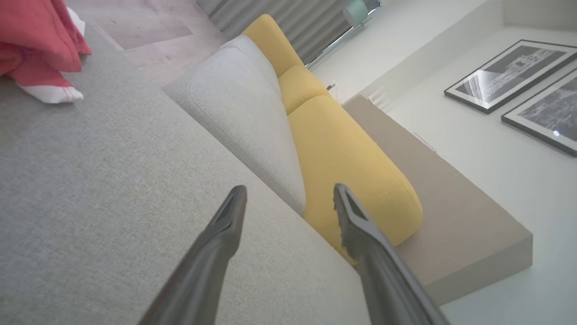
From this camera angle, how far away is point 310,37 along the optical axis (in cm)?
334.7

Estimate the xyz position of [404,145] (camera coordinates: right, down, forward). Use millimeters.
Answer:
(633, -146, 1200)

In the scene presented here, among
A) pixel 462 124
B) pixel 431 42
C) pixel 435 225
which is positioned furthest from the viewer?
pixel 431 42

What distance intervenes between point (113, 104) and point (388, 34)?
283.7 cm

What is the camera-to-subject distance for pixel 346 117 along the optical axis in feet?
4.041

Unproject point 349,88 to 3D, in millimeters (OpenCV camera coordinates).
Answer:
(568, -783, 2058)

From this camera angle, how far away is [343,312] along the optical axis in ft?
1.413

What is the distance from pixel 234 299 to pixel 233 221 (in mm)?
199

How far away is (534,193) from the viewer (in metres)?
0.903

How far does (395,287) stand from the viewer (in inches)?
2.29

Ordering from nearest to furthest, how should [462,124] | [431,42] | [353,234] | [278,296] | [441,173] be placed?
[353,234], [278,296], [441,173], [462,124], [431,42]

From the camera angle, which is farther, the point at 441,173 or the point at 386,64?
the point at 386,64

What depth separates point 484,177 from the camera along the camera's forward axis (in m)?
1.084

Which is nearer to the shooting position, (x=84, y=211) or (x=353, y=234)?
(x=353, y=234)

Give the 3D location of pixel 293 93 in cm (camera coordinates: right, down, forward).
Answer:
(4.4, -66.8, 187.1)

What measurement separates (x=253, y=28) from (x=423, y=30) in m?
1.738

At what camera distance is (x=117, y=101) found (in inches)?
10.38

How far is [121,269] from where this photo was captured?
167mm

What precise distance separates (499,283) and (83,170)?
4.135 feet

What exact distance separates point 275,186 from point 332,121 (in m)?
0.681

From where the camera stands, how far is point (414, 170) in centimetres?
105.6

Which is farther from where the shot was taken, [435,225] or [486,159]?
[486,159]

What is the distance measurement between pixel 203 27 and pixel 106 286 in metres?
3.031
